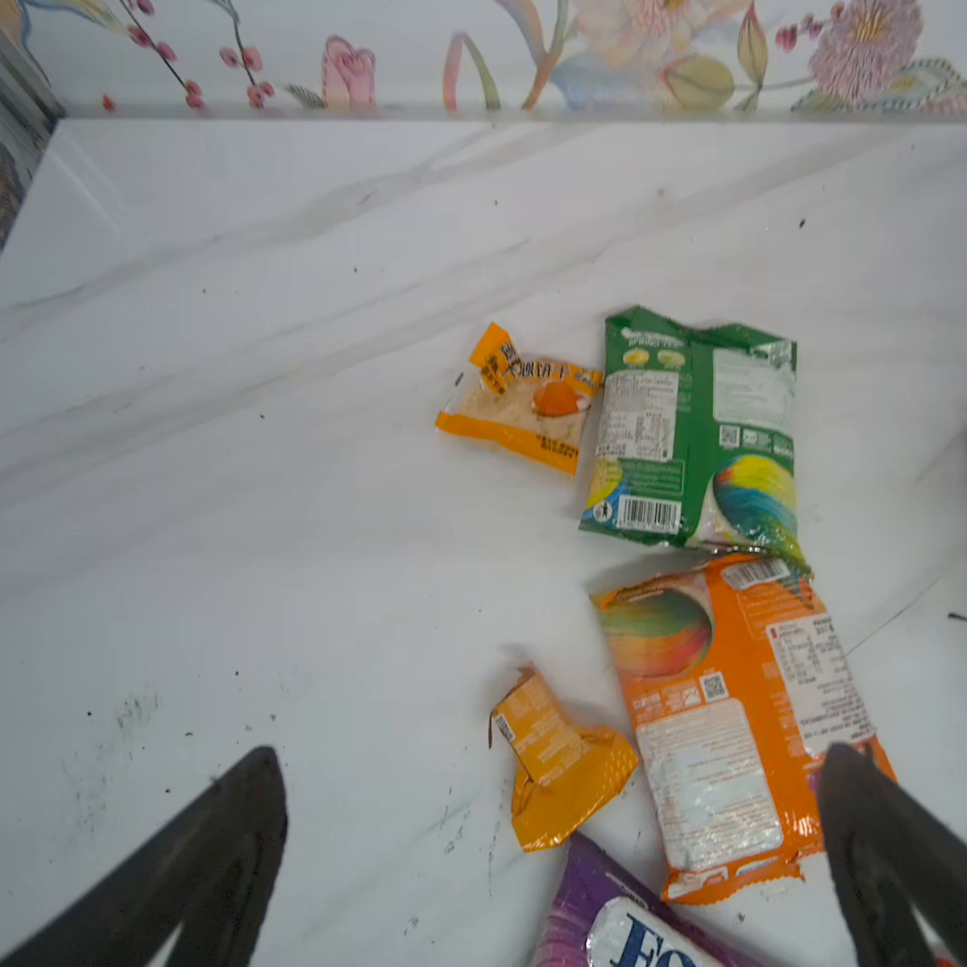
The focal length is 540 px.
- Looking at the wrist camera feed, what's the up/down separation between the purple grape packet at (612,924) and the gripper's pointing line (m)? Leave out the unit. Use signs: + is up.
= -0.195
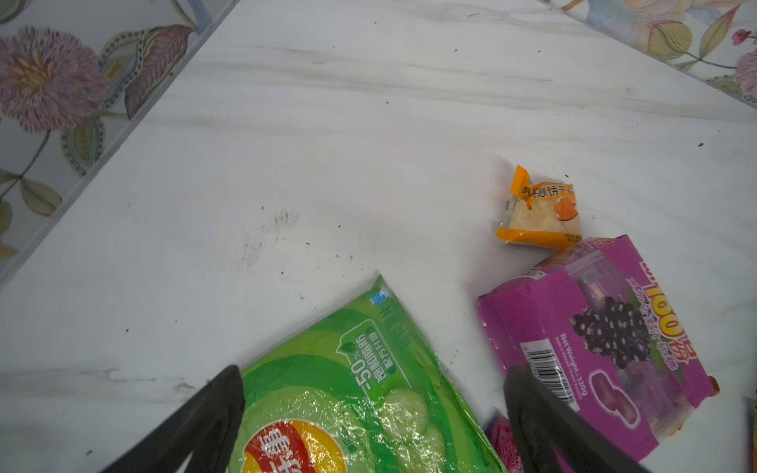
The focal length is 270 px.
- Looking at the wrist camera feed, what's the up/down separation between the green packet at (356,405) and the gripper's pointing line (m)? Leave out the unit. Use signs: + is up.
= -0.115
